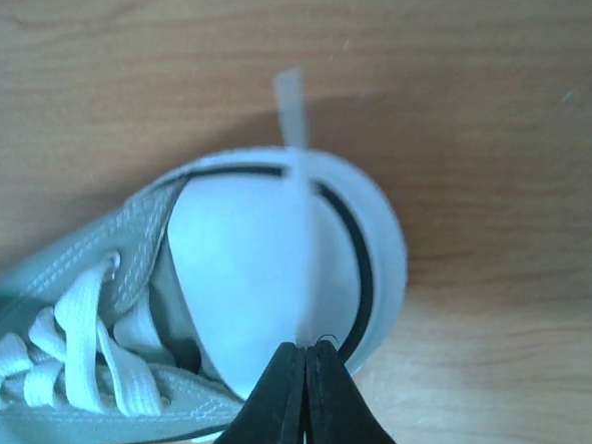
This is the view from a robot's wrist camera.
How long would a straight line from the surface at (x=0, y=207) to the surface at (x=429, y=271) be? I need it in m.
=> 0.201 metres
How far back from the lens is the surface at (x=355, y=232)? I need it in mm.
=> 106 millimetres
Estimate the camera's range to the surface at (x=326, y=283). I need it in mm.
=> 101 millimetres
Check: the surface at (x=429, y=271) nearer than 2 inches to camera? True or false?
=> false
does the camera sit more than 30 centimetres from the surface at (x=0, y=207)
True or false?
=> false
